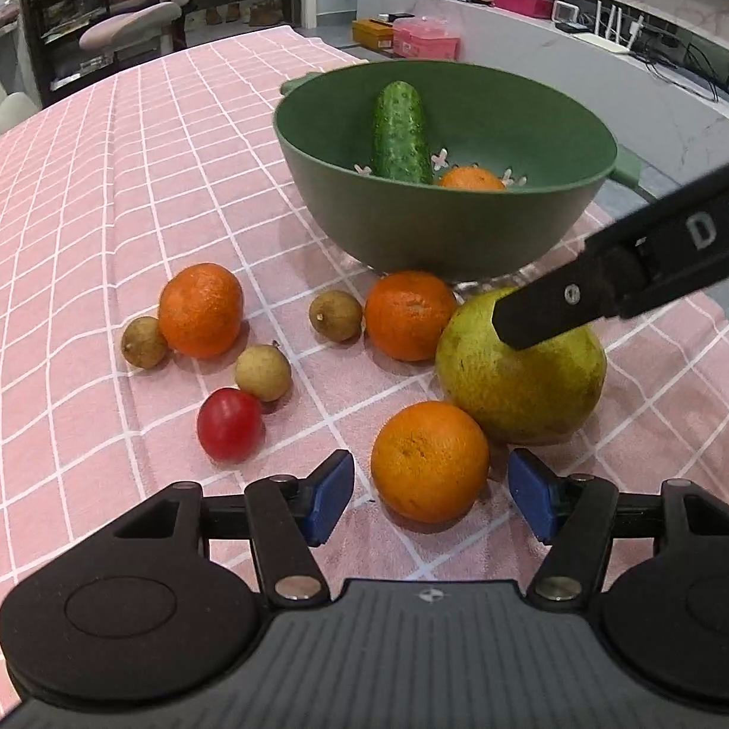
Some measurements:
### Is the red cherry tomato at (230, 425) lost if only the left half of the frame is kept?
No

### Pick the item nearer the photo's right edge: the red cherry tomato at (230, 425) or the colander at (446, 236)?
The colander

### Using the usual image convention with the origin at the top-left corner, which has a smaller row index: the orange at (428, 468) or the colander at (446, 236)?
The colander

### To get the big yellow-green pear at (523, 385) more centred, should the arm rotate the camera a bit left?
No

